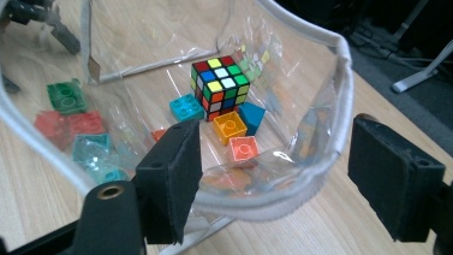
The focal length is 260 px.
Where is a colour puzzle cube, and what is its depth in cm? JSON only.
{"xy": [220, 84], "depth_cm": 31.5}
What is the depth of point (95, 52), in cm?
28.9
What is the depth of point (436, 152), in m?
0.42
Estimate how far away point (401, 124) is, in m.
0.44
